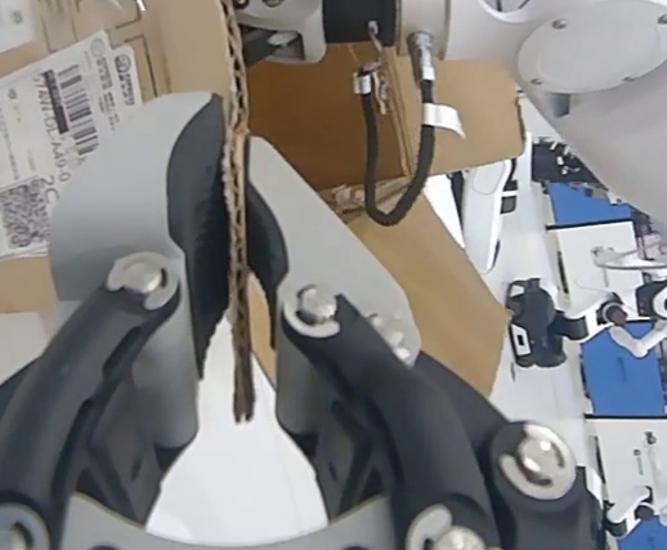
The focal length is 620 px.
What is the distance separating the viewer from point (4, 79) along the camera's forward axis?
214 mm

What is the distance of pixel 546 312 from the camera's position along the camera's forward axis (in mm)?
4924

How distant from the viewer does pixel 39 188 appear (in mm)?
212

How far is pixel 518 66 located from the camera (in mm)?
307

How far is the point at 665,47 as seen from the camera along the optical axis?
291 millimetres

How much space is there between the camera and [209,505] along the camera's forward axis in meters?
0.47

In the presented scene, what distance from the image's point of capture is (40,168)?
20.9 centimetres
